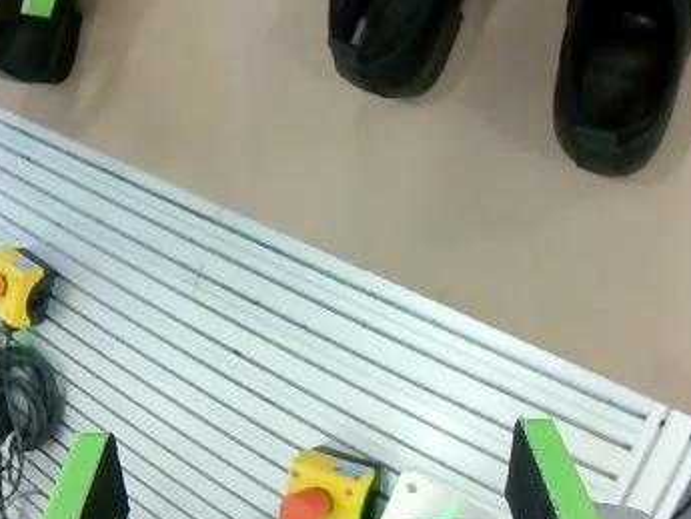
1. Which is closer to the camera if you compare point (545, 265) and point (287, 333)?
point (545, 265)
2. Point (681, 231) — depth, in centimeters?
44.5 cm
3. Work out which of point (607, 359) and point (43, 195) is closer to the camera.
point (607, 359)
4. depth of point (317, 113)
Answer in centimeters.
55.6 cm
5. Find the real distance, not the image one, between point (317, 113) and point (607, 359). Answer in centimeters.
28.3 cm
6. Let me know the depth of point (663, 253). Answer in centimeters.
45.0 cm
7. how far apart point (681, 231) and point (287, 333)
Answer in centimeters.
41.2 cm
